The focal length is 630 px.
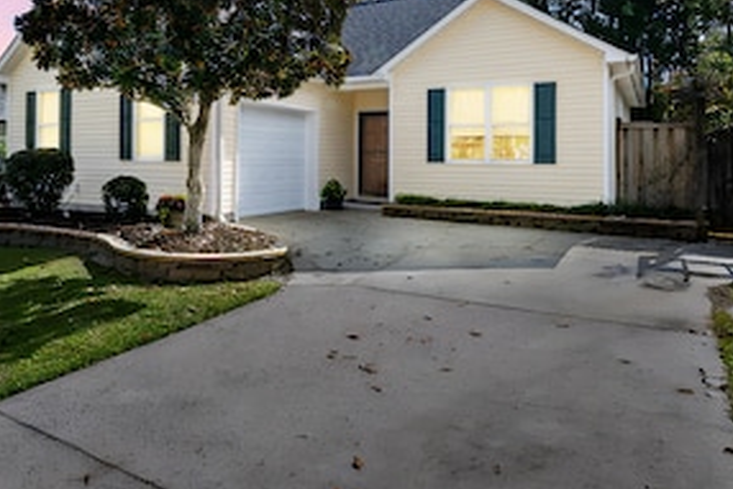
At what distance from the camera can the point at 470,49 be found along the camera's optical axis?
1257cm

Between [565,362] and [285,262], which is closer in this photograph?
[565,362]

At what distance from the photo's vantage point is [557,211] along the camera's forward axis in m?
11.8

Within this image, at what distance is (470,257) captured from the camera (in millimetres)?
8593

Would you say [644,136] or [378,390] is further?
[644,136]

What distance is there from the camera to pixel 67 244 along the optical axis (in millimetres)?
8647

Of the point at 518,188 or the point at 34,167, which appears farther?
the point at 518,188

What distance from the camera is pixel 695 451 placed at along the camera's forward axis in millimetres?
3458

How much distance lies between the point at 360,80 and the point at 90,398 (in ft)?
35.4

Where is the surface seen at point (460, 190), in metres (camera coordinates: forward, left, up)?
(12.97, -1.76, 1.20)

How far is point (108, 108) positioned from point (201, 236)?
20.6ft

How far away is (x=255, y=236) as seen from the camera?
8004mm

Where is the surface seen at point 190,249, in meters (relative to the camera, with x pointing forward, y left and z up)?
(7.24, 2.12, -0.02)

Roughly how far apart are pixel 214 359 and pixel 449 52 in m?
9.90

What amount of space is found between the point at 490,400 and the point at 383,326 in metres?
1.54

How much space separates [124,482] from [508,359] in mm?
2755

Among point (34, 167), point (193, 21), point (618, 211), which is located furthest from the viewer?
point (618, 211)

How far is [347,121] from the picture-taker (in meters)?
14.9

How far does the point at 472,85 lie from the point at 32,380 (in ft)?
34.6

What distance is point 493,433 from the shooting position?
3.55 meters

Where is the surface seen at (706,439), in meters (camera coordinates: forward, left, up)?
(3.60, -1.66, -0.93)

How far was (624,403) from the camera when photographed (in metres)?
4.01

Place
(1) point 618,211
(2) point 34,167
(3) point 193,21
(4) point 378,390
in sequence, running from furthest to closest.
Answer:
(1) point 618,211 → (2) point 34,167 → (3) point 193,21 → (4) point 378,390
